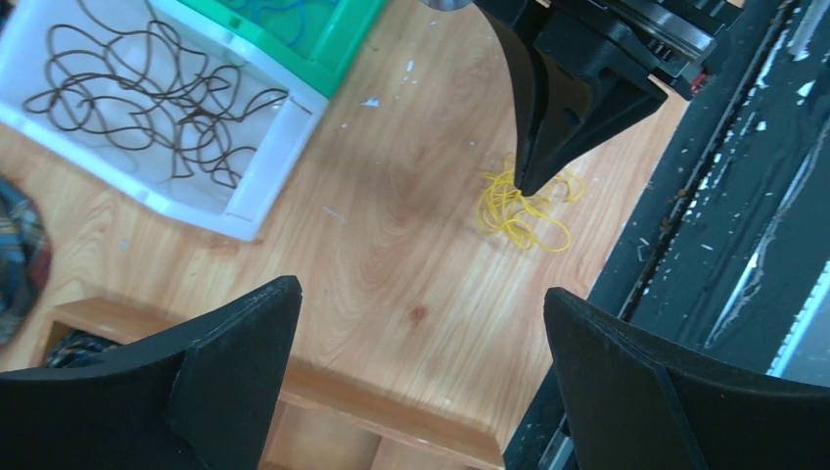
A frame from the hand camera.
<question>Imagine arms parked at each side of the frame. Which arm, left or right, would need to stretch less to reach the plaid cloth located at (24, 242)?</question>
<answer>Left</answer>
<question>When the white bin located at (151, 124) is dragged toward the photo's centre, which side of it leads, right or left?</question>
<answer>Right</answer>
